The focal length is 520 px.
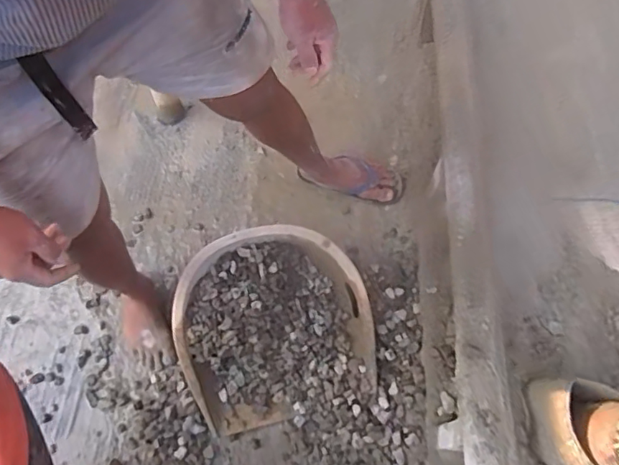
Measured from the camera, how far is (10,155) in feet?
1.920

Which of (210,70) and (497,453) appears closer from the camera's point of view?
(210,70)

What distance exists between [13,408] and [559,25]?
1252 mm

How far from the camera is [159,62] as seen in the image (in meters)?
0.623

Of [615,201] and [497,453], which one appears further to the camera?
[497,453]

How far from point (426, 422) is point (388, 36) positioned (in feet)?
3.277

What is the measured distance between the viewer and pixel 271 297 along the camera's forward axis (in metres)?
1.165

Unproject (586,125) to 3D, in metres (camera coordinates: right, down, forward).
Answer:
(0.558, -0.223, 1.066)

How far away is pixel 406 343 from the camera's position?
1170 millimetres

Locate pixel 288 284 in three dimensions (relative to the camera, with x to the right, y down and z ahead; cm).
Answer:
(-5.2, 11.0, 118.2)

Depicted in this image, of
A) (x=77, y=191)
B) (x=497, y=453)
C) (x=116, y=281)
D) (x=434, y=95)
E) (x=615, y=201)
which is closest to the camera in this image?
(x=615, y=201)

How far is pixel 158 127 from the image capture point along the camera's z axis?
137.1 cm

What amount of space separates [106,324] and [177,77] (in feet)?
2.577

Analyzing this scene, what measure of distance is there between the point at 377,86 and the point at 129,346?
923mm

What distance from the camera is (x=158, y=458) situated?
1140 millimetres

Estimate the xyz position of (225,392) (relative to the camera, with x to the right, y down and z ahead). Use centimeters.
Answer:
(-18.6, 34.0, 116.0)

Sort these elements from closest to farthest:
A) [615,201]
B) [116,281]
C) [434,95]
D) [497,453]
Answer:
[615,201], [497,453], [116,281], [434,95]

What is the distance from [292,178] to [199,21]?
72.4cm

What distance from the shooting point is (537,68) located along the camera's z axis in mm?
1112

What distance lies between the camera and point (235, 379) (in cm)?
116.3

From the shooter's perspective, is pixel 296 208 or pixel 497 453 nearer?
pixel 497 453

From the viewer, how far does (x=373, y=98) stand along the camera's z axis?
4.626 feet

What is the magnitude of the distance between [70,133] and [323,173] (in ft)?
2.305
